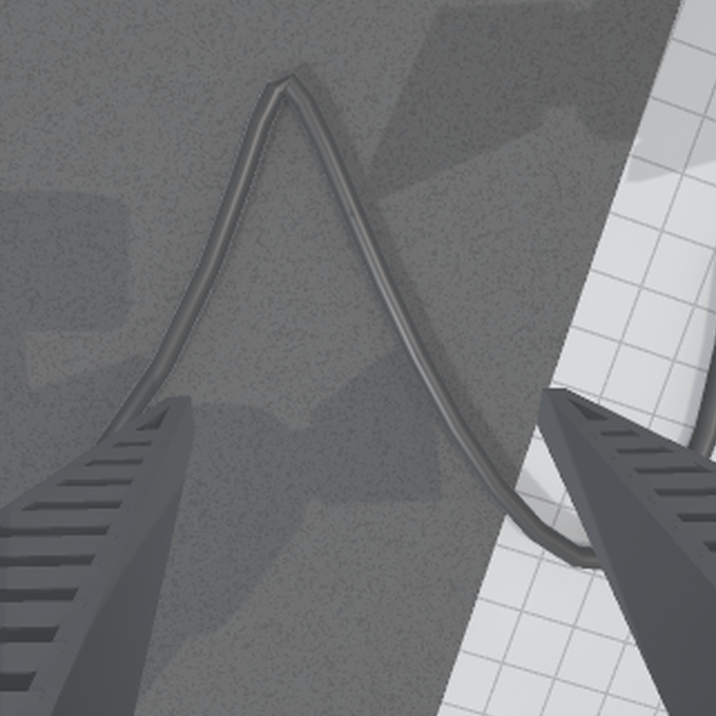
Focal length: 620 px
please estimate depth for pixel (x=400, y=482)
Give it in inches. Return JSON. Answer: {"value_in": 7.9}
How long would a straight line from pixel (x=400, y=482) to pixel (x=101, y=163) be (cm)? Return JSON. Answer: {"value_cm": 13.2}
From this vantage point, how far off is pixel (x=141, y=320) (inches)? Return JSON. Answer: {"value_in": 7.2}
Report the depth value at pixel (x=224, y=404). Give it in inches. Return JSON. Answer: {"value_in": 7.5}
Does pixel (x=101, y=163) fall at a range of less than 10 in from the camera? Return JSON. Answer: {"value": true}
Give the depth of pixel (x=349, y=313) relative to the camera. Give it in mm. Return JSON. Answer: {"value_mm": 189}
